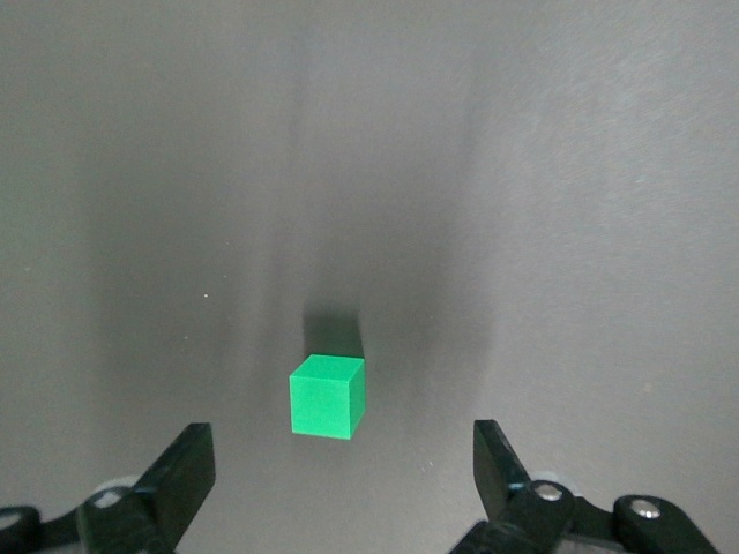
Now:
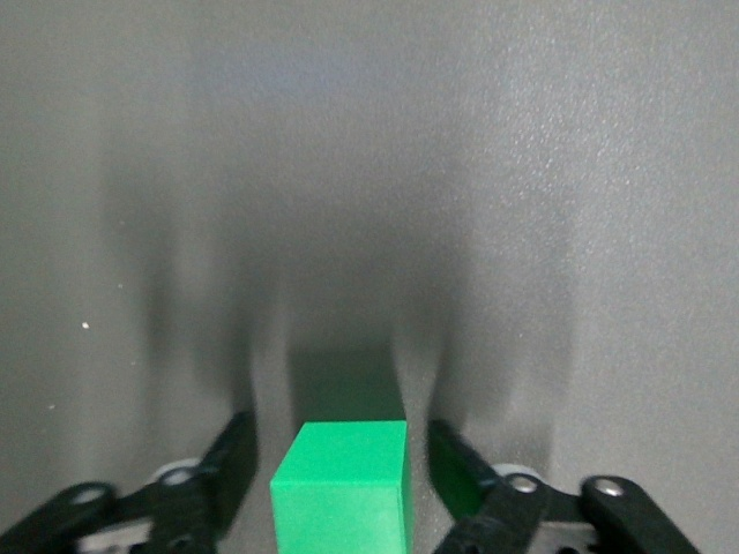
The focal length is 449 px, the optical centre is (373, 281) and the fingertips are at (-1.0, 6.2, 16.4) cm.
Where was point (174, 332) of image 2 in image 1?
[247, 303]
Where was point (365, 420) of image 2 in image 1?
[342, 356]
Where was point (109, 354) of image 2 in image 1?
[216, 312]
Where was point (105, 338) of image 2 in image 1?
[215, 304]
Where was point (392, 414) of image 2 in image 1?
[356, 353]
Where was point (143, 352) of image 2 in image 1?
[233, 312]
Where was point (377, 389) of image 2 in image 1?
[350, 340]
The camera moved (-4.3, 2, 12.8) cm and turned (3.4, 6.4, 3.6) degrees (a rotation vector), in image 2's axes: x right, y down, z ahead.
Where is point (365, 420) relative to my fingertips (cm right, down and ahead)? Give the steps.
Same point in image 1: (342, 356)
Lens distortion: small
Without the rotation = (342, 356) rotated by (-3.4, -6.4, -3.6) degrees = (296, 388)
Shift in x = 296 - 365 = -69 px
Pixels from centre = 296 - 373 = -77 px
Depth = (focal length * move right - pixels from centre * move ahead) / shift = (449 * (-4.3) - (-77) * 12.8) / (-69) = (-1930.7 - (-985.6)) / (-69) = -945.1 / (-69) = 13.7 cm
Right of the camera = (x - centre x) * depth / focal length = (365 - 373) * 13.7 / 449 = -0.2 cm
Down from the camera = (y - centre y) * depth / focal length = (420 - 281) * 13.7 / 449 = 4.2 cm
Offset = (right, down, depth) - fingertips = (-0.2, 4.2, 13.7) - (-1.0, 6.2, 16.4) = (0.8, -2.0, -2.7) cm
Between the fingers? no
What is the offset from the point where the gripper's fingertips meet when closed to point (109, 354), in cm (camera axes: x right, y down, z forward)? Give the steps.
Same point in image 1: (216, 312)
Lens distortion: small
Without the rotation = (216, 312) rotated by (-3.4, -6.4, -3.6) degrees = (159, 353)
Shift in x = 159 - 109 = 50 px
Pixels from centre = 159 - 373 = -214 px
Depth = (focal length * move right - pixels from centre * move ahead) / shift = (449 * (-4.3) - (-214) * 12.8) / 50 = (-1930.7 - (-2739.2)) / 50 = 808.5 / 50 = 16.2 cm
Right of the camera = (x - centre x) * depth / focal length = (109 - 373) * 16.2 / 449 = -9.5 cm
Down from the camera = (y - centre y) * depth / focal length = (354 - 281) * 16.2 / 449 = 2.6 cm
Offset = (right, down, depth) - fingertips = (-9.5, 2.6, 16.2) - (-1.0, 6.2, 16.4) = (-8.5, -3.6, -0.2) cm
Between the fingers? no
